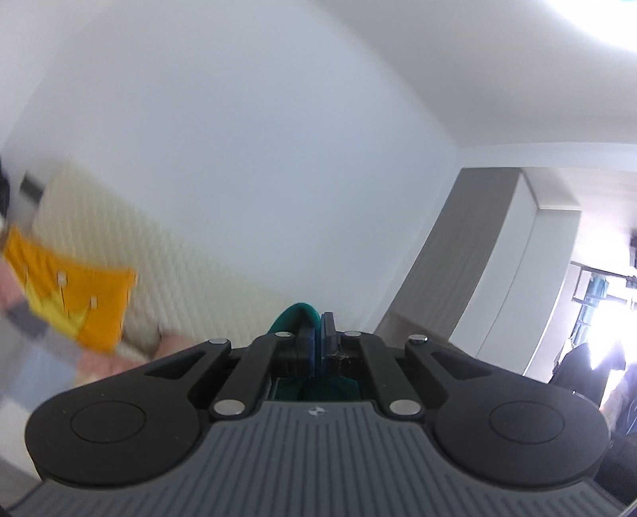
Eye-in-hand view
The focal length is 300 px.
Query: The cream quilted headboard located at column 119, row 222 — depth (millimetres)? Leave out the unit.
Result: 1057
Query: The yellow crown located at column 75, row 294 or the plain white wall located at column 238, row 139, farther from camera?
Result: plain white wall
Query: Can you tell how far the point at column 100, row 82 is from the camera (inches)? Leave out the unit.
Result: 37.9
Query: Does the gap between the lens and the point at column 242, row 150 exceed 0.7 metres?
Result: Yep
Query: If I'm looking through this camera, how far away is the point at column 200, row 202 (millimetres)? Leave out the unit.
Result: 1281
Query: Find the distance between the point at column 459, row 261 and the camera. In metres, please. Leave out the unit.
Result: 1.527
